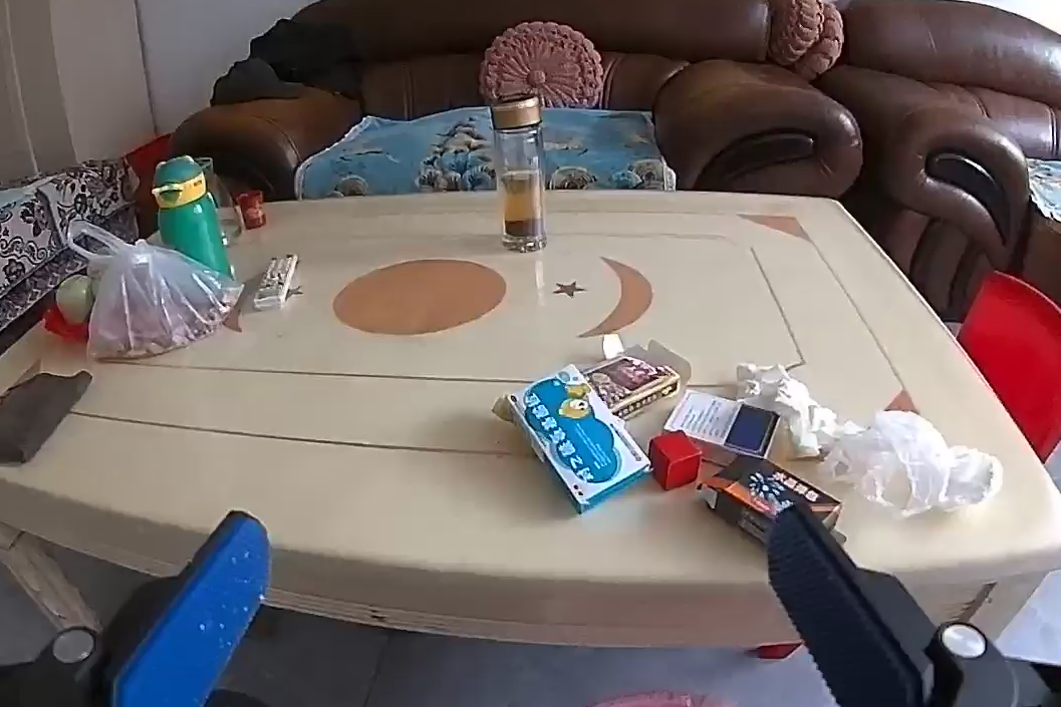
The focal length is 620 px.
Putting the green flask into the spot the white-and-blue card located at (725, 422) currently occupies means moving it which way in the image, right or left?

right

In a vertically flipped version of this photo, is the dark cloth located at (27, 417) on the left or right?

left

Which half of the photo, right or left, would you crop off to keep the remote?

right

If this photo were flipped top-to-bottom, would the green flask appear to the right or left of the patterned pack?

left

